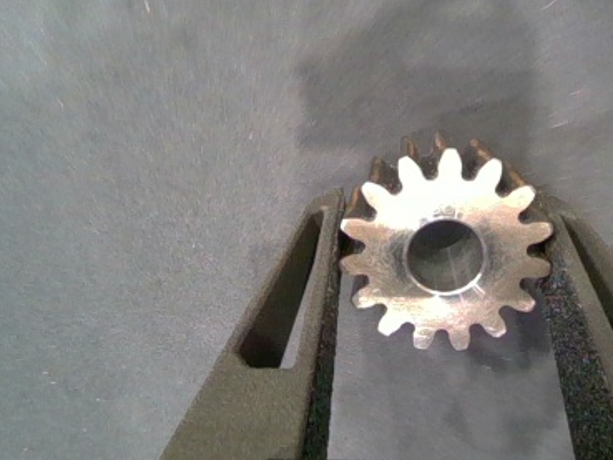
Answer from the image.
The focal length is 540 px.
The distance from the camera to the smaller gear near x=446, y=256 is 11 cm.
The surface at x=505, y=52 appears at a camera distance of 14 cm.
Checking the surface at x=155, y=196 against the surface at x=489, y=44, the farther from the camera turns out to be the surface at x=155, y=196.
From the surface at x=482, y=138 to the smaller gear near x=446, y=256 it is 5 cm.
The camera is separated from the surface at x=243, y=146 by 15 cm.
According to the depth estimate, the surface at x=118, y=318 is 18 cm from the camera.
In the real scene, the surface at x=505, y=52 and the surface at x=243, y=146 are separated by 8 cm, point to point.
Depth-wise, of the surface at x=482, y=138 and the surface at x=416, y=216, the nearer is the surface at x=416, y=216.
